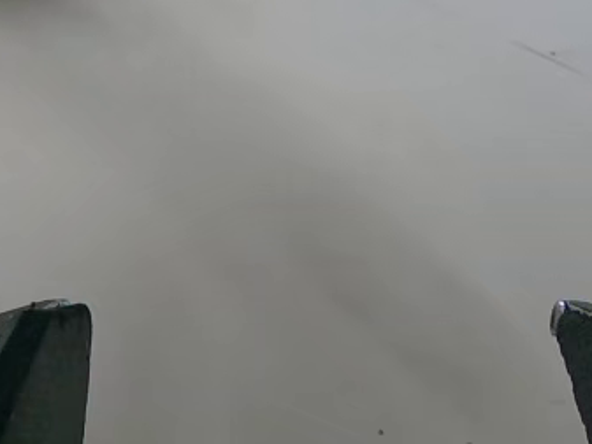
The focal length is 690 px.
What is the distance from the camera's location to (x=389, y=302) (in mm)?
189

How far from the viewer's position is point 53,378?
0.077 meters

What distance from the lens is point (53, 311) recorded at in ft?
0.267

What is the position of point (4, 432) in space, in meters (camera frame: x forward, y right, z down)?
(0.062, -0.027, 0.020)

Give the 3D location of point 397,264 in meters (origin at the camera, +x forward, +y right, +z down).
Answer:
(0.203, 0.030, 0.013)

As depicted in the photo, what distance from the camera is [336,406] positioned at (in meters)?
0.159

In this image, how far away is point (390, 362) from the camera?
0.562 ft

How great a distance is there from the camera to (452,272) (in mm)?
201

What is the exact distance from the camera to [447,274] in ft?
0.658

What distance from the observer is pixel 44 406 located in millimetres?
73

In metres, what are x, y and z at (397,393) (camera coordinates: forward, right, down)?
(0.162, 0.024, 0.041)

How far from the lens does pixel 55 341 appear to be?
0.079 m
